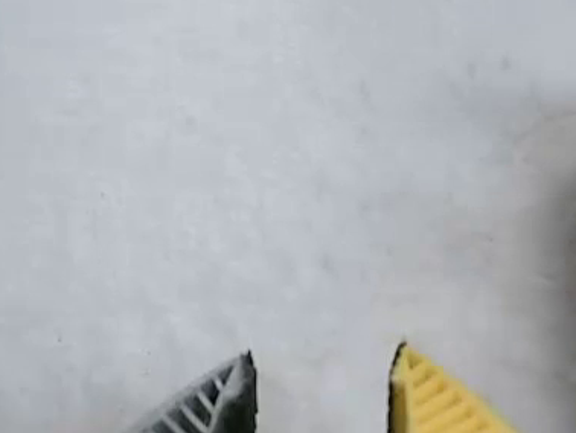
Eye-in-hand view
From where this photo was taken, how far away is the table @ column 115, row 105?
28.4 centimetres
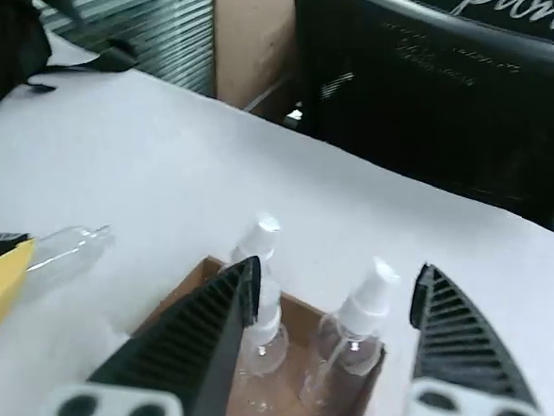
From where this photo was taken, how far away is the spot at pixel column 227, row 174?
48.2 centimetres
